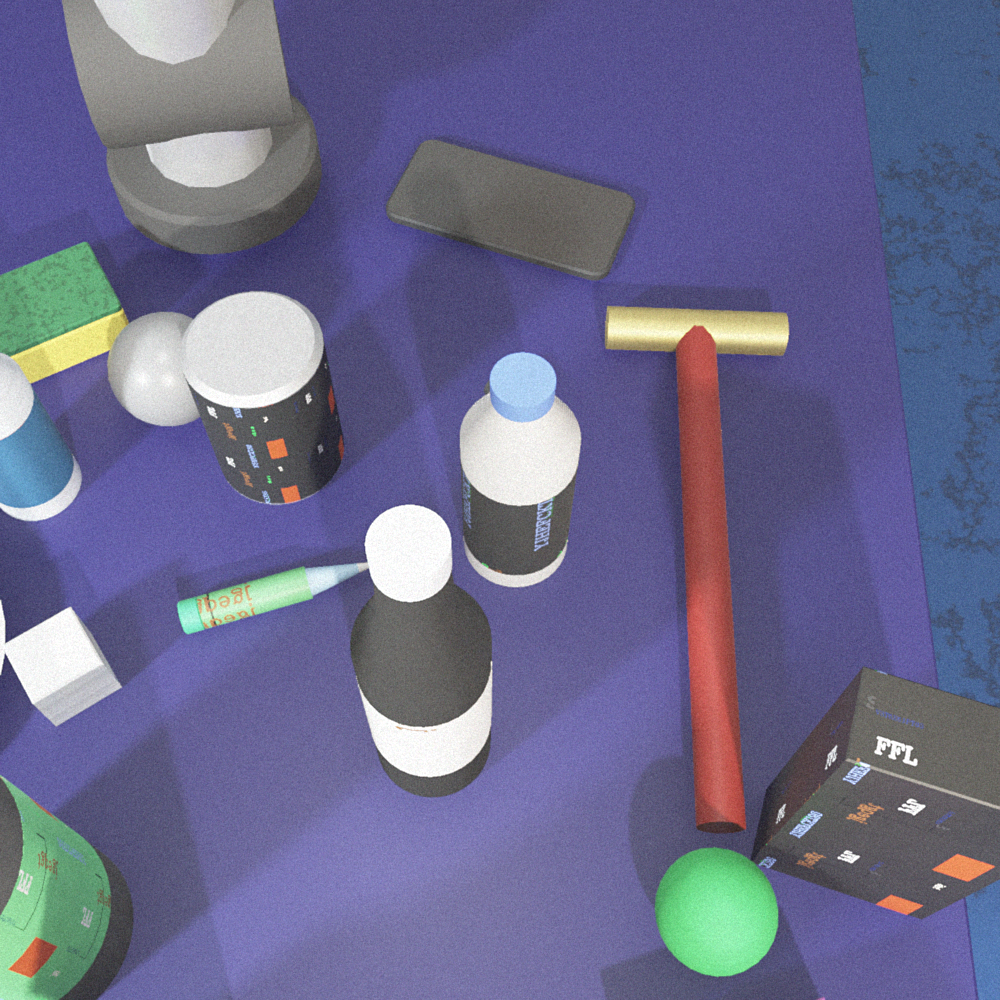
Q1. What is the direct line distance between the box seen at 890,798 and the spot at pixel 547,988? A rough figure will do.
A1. 20 centimeters

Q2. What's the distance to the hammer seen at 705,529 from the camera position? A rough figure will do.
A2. 65 centimeters

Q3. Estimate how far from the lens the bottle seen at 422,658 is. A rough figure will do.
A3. 46 centimeters

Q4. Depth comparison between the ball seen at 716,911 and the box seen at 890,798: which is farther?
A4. the ball

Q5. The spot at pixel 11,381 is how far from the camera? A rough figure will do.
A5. 59 centimeters

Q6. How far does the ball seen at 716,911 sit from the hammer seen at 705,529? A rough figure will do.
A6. 21 centimeters

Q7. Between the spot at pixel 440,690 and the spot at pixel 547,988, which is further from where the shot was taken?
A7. the spot at pixel 547,988

